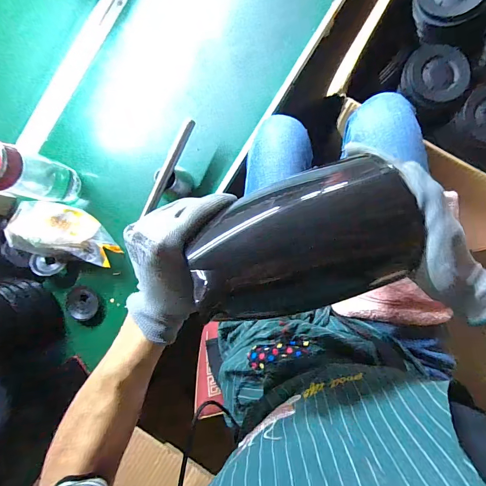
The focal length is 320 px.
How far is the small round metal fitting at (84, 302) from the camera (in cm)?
57.8
